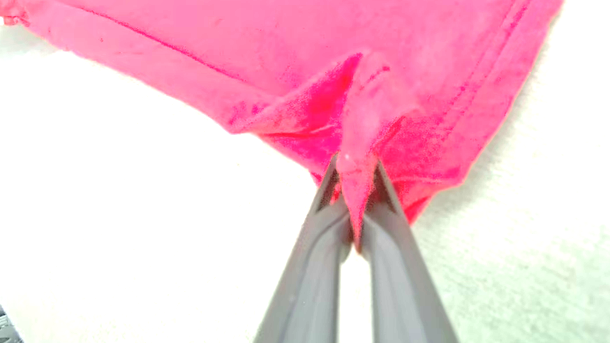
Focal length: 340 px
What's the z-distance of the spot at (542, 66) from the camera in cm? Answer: Close to 11.9 centimetres.
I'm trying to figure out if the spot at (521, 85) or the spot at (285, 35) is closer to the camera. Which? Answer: the spot at (521, 85)
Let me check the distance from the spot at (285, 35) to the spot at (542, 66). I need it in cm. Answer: That's roughly 11.7 centimetres.
